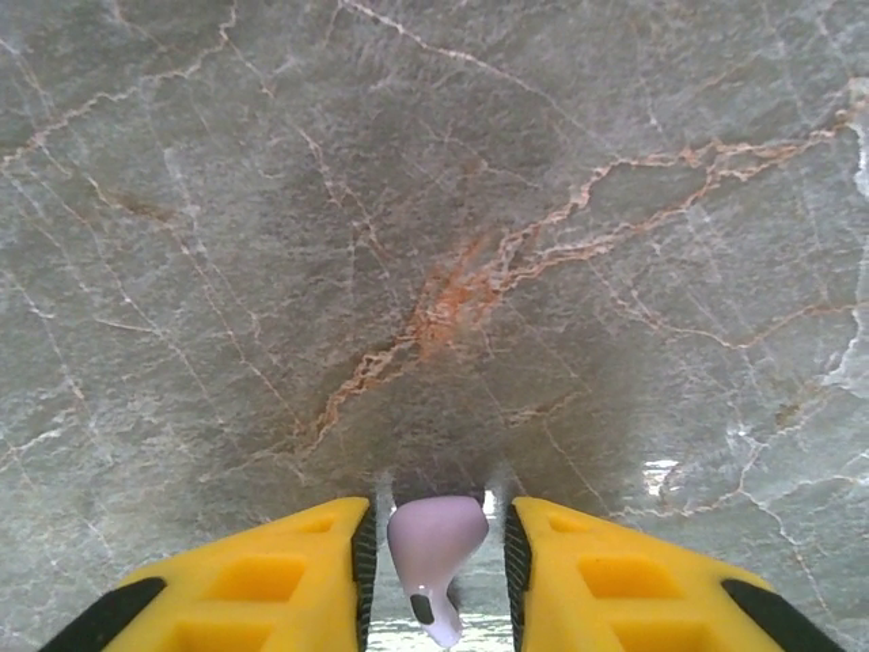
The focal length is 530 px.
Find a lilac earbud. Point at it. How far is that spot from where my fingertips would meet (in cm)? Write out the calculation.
Where the fingertips would meet: pixel (442, 521), depth ≈ 9.3 cm
Lilac earbud: pixel (432, 533), depth ≈ 8.1 cm
Ahead = object depth − fingertip depth = 8.1 − 9.3 = -1.2 cm
Right of the fingertips ≈ -0.2 cm
Down from the fingertips ≈ -0.3 cm
Distance = √(ahead² + right² + down²) = √((-1.2)² + (-0.2)² + (-0.3)²) = 1.3 cm
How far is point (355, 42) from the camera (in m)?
0.070
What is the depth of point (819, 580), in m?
0.097
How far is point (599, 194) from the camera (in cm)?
7.6
